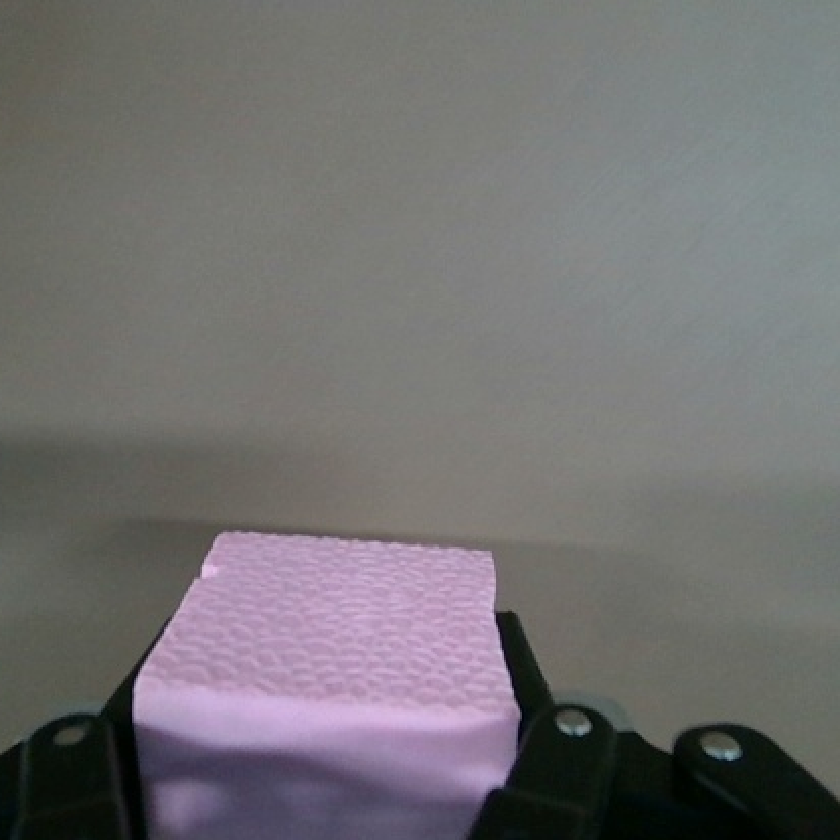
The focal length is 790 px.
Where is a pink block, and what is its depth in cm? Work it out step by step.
Pixel: (324, 689)
Opposite edges: (134, 687), (511, 687)
Span in the image = 511 - 134 = 377 px
Physical span: about 5.4 cm
Distance from the camera = focal length * physical span / span in the image = 790 * 5.4 / 377 = 11.3 cm
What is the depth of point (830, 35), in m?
0.222
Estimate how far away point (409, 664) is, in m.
0.117
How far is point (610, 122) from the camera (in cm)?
22.5
